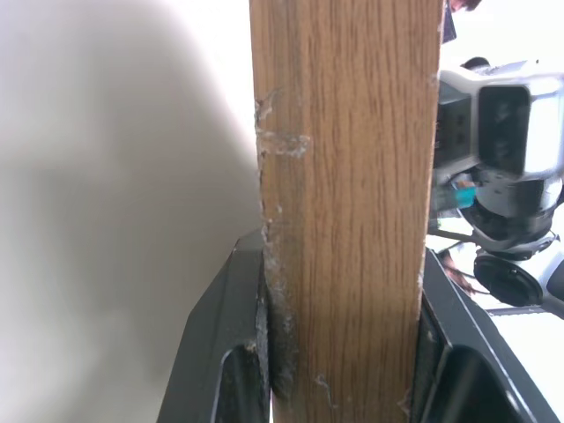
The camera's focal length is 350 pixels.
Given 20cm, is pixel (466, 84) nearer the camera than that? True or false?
True.
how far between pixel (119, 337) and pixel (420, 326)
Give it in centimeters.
7.8cm.
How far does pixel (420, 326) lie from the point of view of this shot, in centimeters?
6.2cm.
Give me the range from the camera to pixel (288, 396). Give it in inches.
2.6in.
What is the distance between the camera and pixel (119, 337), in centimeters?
9.4cm.
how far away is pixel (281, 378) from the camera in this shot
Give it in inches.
2.6in.
